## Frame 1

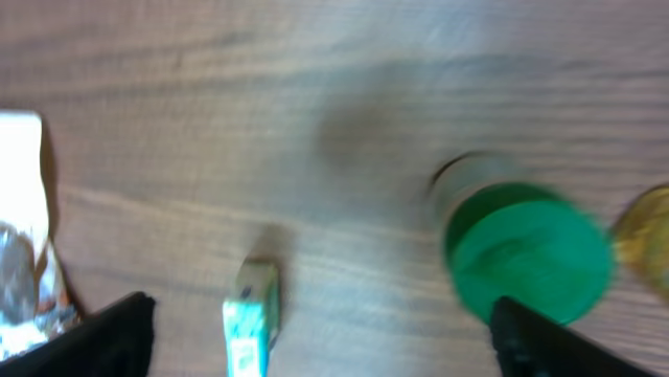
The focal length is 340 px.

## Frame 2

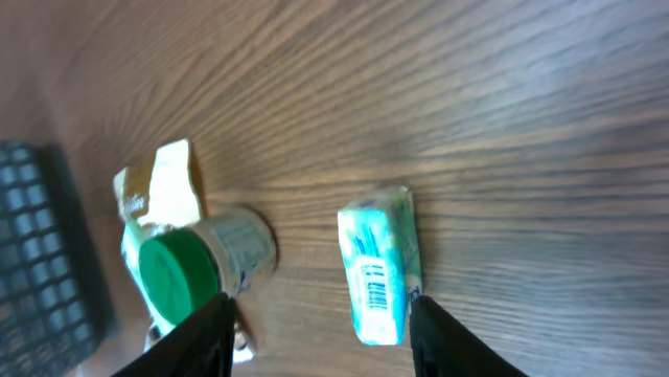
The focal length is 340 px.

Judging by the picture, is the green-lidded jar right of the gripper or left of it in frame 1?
right
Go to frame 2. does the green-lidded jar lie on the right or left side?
left
